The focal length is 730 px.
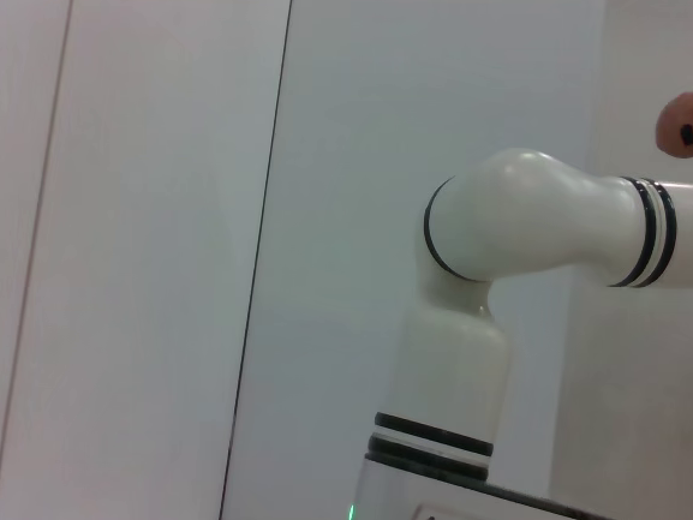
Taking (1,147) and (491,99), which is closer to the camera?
(1,147)

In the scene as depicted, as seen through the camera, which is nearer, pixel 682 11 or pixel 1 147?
pixel 1 147

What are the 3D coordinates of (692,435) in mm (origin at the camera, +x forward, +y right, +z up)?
(1792, 839, -427)

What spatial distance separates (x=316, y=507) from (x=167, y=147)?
1.532 ft

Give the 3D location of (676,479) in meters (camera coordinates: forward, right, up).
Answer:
(1.783, 0.798, -0.533)

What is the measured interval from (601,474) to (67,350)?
156.1 cm

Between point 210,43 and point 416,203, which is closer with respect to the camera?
point 210,43

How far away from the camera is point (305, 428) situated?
89.9 cm

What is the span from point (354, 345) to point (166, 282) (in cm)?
26.6

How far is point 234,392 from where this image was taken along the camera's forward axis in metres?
0.92

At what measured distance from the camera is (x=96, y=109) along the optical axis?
0.60m

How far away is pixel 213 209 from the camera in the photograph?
2.643 ft

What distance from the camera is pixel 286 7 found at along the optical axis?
93.1 cm

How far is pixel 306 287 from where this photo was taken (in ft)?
3.00

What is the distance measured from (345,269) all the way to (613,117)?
1267 millimetres

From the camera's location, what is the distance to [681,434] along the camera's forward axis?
70.70 inches

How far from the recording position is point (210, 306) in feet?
2.71

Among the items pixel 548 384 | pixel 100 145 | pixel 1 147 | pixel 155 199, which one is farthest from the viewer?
pixel 548 384

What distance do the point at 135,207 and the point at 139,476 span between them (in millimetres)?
268

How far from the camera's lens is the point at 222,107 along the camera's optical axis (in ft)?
2.63

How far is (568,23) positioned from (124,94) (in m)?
0.55

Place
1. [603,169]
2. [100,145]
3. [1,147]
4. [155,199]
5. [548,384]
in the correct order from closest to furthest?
[1,147] < [100,145] < [155,199] < [548,384] < [603,169]

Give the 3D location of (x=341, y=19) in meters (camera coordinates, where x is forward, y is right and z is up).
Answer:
(0.933, -0.006, 0.303)
